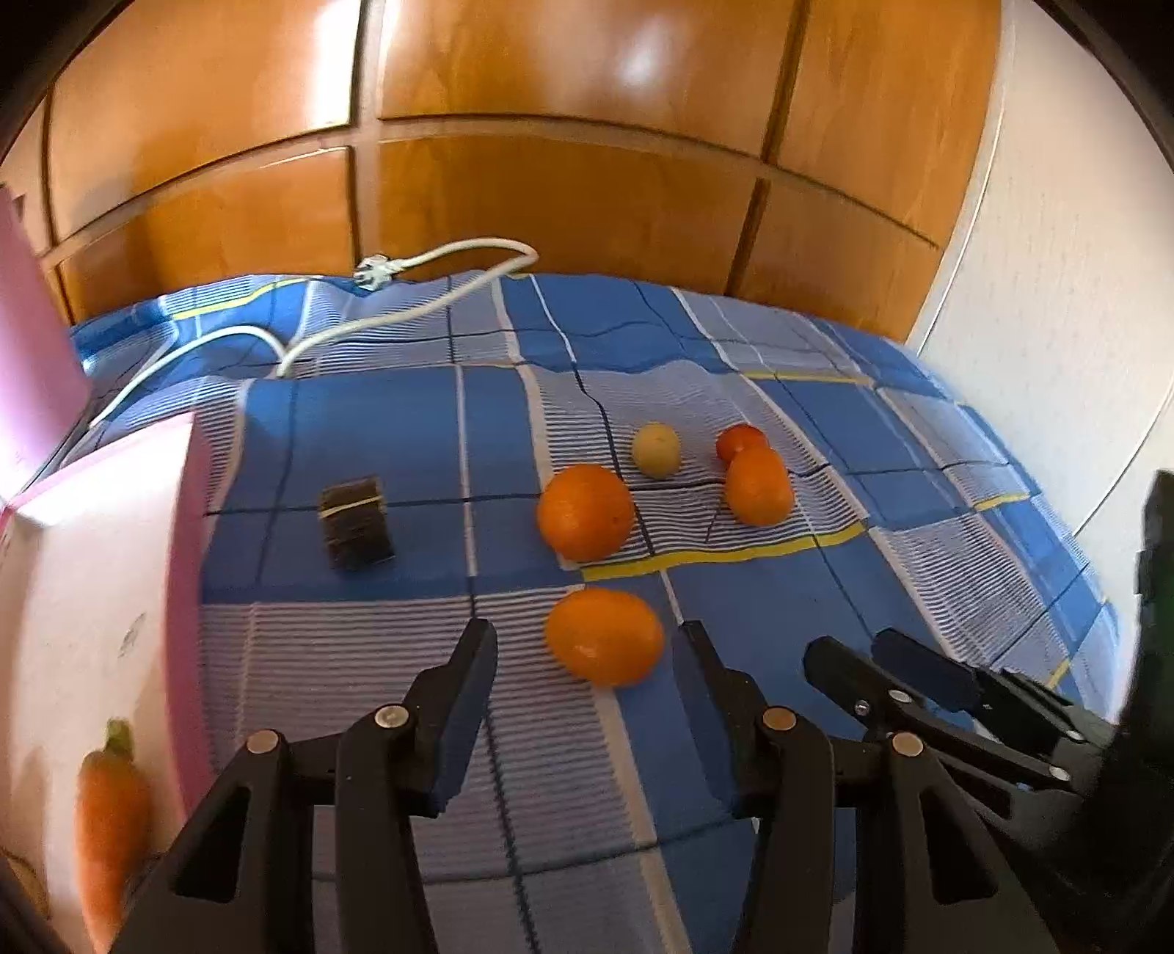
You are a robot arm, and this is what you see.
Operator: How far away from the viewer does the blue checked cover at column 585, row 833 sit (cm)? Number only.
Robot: 11
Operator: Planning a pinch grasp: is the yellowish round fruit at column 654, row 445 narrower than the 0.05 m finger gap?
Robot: yes
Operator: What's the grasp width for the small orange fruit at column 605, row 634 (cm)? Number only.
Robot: 4
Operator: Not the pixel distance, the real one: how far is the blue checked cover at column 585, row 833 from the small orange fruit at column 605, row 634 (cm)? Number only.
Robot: 7
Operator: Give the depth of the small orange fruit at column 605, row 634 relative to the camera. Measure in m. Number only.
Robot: 0.14
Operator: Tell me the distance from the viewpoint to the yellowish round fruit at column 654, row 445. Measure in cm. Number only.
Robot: 22
